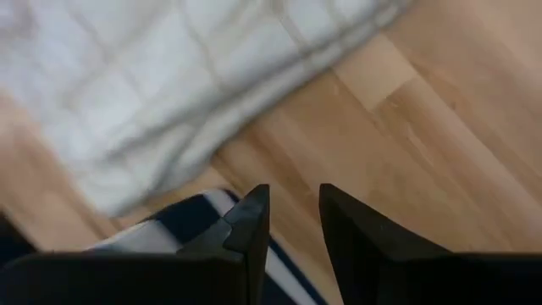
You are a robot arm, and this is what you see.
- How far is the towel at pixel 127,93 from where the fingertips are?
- Estimated at 8.2 inches.
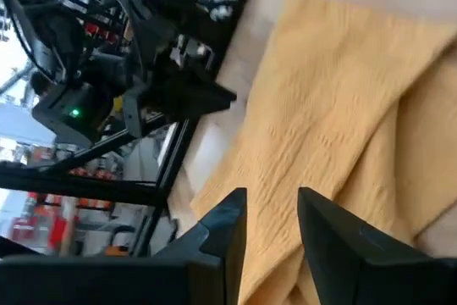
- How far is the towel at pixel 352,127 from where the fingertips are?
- Estimated at 4.9 inches.
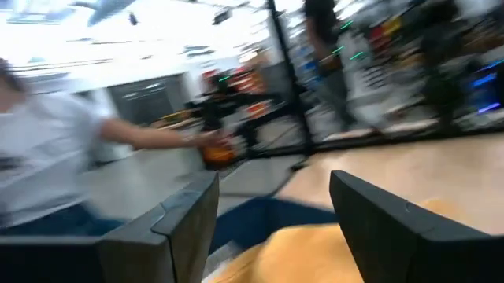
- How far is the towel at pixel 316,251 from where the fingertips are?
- Estimated at 5.7 inches.
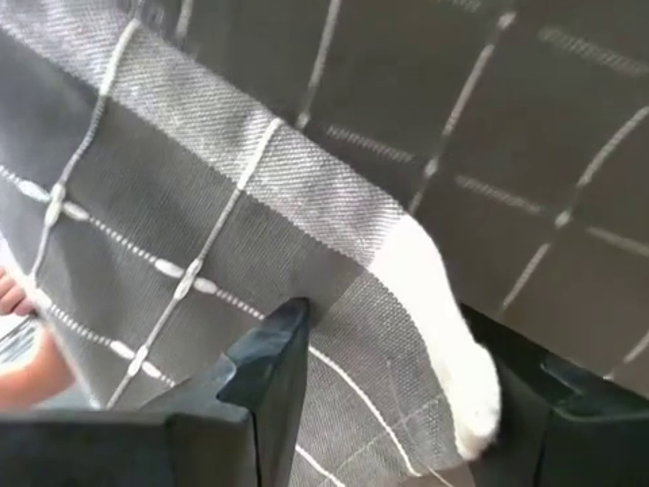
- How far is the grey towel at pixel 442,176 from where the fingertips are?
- Estimated at 1.5 inches.
